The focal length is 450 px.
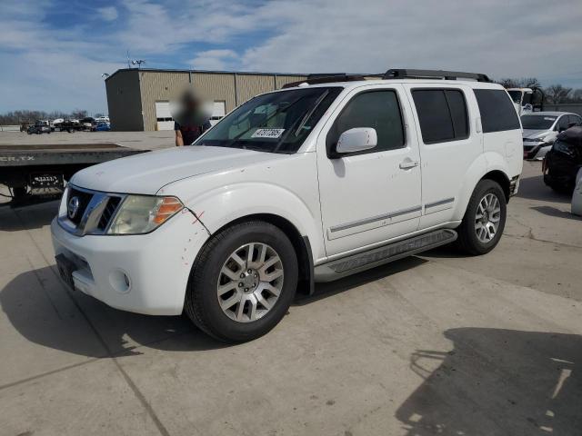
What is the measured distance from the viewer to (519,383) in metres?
2.65

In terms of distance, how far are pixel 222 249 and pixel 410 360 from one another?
1.40 m

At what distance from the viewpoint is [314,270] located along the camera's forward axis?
339cm

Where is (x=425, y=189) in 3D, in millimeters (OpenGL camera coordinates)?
(1226, 262, -4137)

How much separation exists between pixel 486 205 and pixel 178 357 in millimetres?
3580

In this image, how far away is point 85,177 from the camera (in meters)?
3.32

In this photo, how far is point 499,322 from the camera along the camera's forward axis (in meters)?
3.41

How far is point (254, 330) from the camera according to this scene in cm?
312

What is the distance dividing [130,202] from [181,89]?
456cm

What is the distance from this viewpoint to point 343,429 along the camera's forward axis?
2309mm

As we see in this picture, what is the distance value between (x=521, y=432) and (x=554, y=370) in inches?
28.5

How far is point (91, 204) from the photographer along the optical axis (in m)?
2.98

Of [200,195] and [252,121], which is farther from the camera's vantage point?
[252,121]

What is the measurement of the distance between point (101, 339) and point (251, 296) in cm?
115

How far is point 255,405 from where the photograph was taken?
2.50 metres

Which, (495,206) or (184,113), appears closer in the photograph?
(495,206)

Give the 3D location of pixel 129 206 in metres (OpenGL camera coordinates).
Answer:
(-1.00, 0.07, -2.79)

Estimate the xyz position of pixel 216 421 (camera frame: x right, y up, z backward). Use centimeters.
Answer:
(-39, -107, -237)

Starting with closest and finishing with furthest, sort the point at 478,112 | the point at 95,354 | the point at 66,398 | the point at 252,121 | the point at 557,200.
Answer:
1. the point at 66,398
2. the point at 95,354
3. the point at 252,121
4. the point at 478,112
5. the point at 557,200

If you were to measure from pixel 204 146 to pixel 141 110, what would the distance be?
42.9 meters

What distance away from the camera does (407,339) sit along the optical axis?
318 centimetres

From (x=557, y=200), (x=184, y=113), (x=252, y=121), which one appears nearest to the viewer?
(x=252, y=121)
